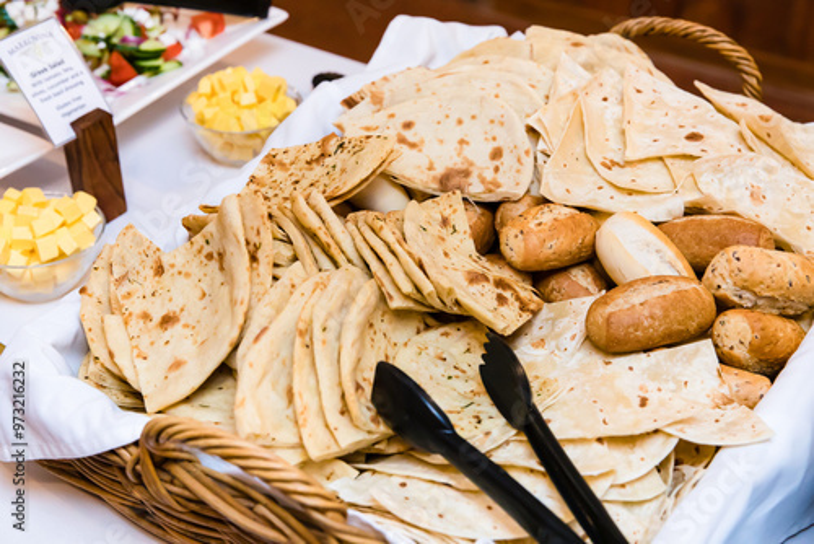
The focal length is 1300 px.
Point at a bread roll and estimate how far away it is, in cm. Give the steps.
Position in the image: (650, 313)
Endpoints: (586, 328), (713, 300)
Size in pixels = sqrt((713 - 586)**2 + (328 - 300)**2) = 130 px
Physical size ~ 8.9 cm
Depth = focal length * physical size / size in pixels = 1300 * 8.9 / 130 = 89.0 cm
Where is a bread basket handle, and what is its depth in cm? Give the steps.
Position in the image: (699, 38)
Endpoints: (622, 21), (762, 77)
Size in pixels = sqrt((762 - 622)**2 + (77 - 21)**2) = 151 px
Physical size ~ 13.3 cm
Depth = focal length * physical size / size in pixels = 1300 * 13.3 / 151 = 114.5 cm
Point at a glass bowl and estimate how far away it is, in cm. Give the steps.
Position in the image: (228, 139)
Endpoints: (196, 139), (298, 105)
Size in pixels = sqrt((298 - 196)**2 + (139 - 105)**2) = 108 px
Physical size ~ 9.7 cm
Depth = focal length * physical size / size in pixels = 1300 * 9.7 / 108 = 116.8 cm
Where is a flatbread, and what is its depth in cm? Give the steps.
Position in the image: (183, 305)
Endpoints: (152, 411), (223, 199)
Size in pixels = sqrt((223 - 152)**2 + (411 - 199)**2) = 224 px
Physical size ~ 15.5 cm
Depth = focal length * physical size / size in pixels = 1300 * 15.5 / 224 = 90.0 cm
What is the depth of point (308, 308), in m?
0.856
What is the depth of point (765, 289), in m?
0.903
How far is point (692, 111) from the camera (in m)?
1.047
